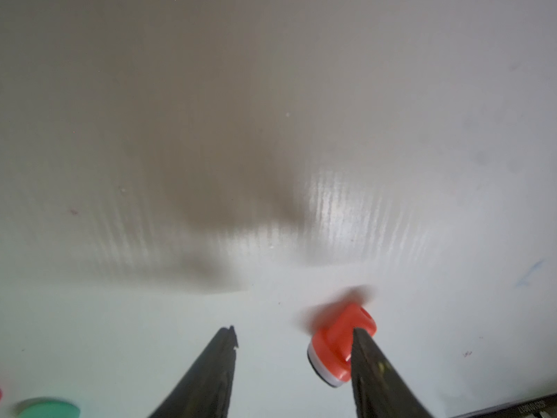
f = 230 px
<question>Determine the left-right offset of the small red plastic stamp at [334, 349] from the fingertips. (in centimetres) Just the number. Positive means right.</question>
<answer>2.2</answer>
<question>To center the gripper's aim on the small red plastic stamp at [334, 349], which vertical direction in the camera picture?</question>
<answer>down</answer>
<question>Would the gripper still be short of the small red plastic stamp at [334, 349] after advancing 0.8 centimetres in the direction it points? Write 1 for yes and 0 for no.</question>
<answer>1</answer>
